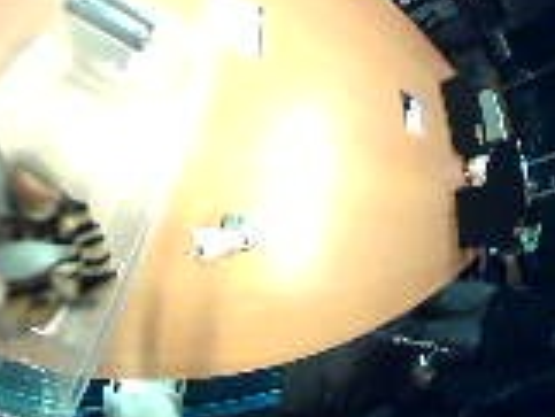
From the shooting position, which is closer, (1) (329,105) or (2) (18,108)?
(2) (18,108)

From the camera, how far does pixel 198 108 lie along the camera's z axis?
23.5cm

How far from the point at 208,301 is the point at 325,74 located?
23.73 inches

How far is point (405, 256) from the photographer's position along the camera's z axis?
0.84 metres

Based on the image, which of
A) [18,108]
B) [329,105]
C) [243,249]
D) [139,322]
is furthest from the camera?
[329,105]

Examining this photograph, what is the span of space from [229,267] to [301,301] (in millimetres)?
193

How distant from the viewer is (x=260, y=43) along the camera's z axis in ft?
1.66

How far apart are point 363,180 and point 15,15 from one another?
2.632 ft

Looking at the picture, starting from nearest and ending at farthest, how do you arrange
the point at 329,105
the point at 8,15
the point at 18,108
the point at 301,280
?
the point at 8,15
the point at 18,108
the point at 301,280
the point at 329,105

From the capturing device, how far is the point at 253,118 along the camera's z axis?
49.1 cm

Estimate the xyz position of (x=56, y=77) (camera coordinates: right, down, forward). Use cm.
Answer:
(-33.0, -17.2, 26.0)

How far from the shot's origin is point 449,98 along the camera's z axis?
1.24m

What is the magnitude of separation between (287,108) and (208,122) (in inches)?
7.91

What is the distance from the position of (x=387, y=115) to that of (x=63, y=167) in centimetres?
90.5

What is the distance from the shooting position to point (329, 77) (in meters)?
0.65

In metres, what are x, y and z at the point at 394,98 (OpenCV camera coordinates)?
(0.450, -0.367, 0.879)

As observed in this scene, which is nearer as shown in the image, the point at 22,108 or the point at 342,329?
the point at 22,108

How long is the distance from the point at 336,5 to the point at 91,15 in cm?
85.2

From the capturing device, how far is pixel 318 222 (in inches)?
23.43

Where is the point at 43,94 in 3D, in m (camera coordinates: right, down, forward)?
(-0.342, -0.140, 0.252)

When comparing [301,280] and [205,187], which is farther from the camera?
[301,280]

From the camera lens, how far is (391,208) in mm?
792

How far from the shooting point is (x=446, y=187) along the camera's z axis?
1131mm
